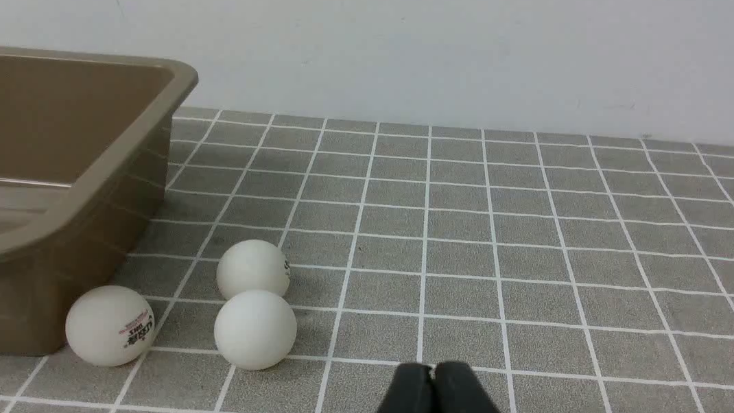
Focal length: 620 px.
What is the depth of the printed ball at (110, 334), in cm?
30.6
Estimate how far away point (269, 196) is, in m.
0.466
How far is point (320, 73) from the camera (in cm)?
55.9
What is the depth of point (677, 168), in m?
0.541
